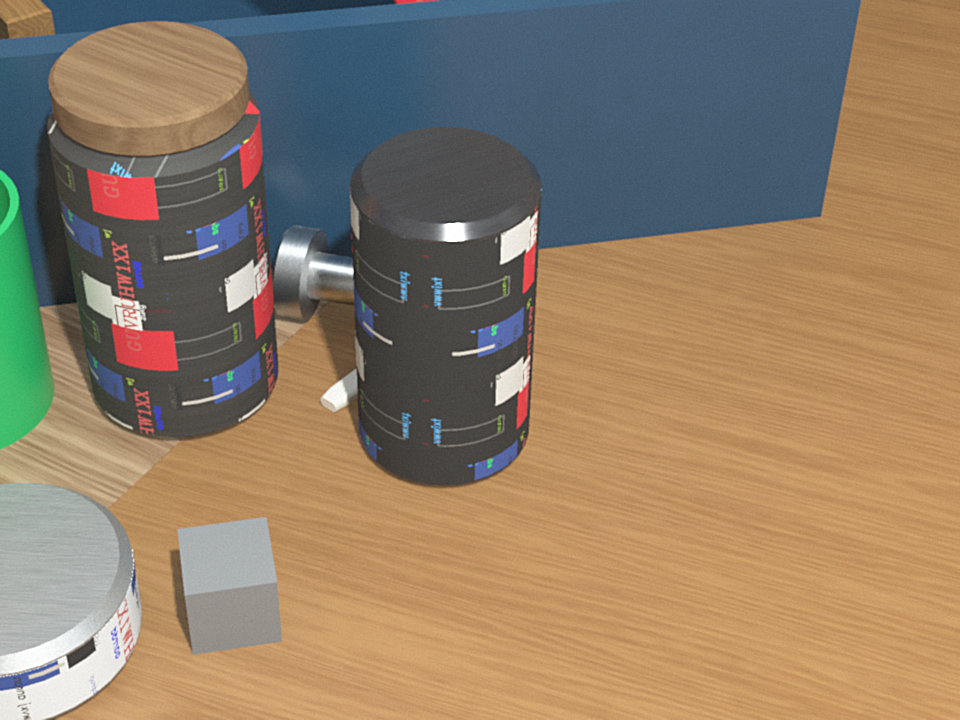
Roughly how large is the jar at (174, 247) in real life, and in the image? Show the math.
Physical size ≈ 15.5 cm
Edge pixels: (136, 23), (207, 433)
Size in pixels = sqrt((207 - 136)^2 + (433 - 23)^2) = 416 px
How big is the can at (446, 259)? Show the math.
Physical size ≈ 13.3 cm
Edge pixels: (446, 127), (446, 485)
Size in pixels = 485 - 127 = 358 px
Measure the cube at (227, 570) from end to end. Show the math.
Physical size ≈ 4.3 cm
Edge pixels: (221, 523), (239, 647)
Size in pixels = sqrt((239 - 221)^2 + (647 - 523)^2) = 125 px
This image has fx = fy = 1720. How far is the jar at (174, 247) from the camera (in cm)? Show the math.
Distance from the camera = focal length * physical size / size in pixels = 1720 * 15.5 / 416 = 64.1 cm
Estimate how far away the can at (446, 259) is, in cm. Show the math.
Distance from the camera = focal length * physical size / size in pixels = 1720 * 13.3 / 358 = 63.9 cm
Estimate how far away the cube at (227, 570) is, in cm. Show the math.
Distance from the camera = focal length * physical size / size in pixels = 1720 * 4.3 / 125 = 59.2 cm
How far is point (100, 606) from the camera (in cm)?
55.2
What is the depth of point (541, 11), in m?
0.678
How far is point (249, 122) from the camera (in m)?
0.598
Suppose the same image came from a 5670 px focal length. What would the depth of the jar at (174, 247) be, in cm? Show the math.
Distance from the camera = focal length * physical size / size in pixels = 5670 * 15.5 / 416 = 211.3 cm
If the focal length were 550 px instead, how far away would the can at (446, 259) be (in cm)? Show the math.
Distance from the camera = focal length * physical size / size in pixels = 550 * 13.3 / 358 = 20.4 cm
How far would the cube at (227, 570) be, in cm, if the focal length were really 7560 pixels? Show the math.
Distance from the camera = focal length * physical size / size in pixels = 7560 * 4.3 / 125 = 260.1 cm
